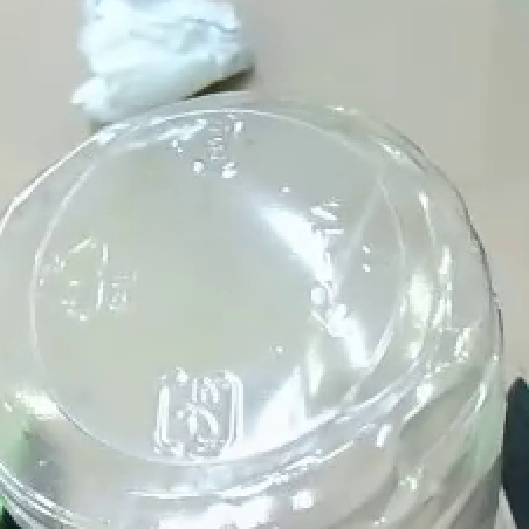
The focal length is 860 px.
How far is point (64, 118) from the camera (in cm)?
26.7
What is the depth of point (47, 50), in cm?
29.3
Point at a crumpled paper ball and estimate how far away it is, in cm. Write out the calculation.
Location: (155, 36)
Edge pixels: (81, 51), (222, 2)
Size in the image = sqrt((222 - 81)**2 + (51 - 2)**2) = 149 px
Physical size ~ 4.5 cm
Depth = focal length * physical size / size in the image = 860 * 4.5 / 149 = 26.0 cm
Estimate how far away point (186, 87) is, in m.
0.25
